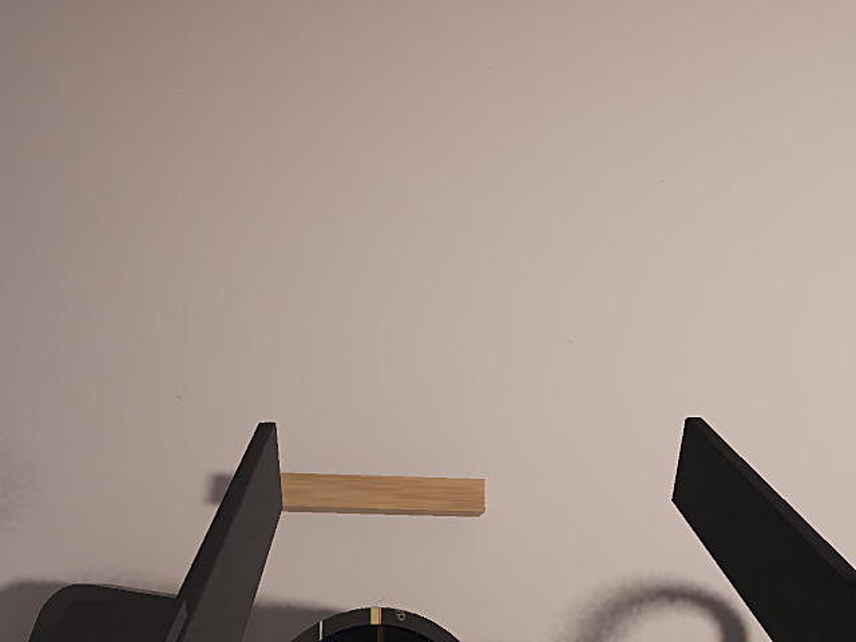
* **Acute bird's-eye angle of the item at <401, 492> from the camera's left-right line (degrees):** 1
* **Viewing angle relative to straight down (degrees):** 25
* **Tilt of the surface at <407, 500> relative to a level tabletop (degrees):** 0
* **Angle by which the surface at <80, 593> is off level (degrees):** 0
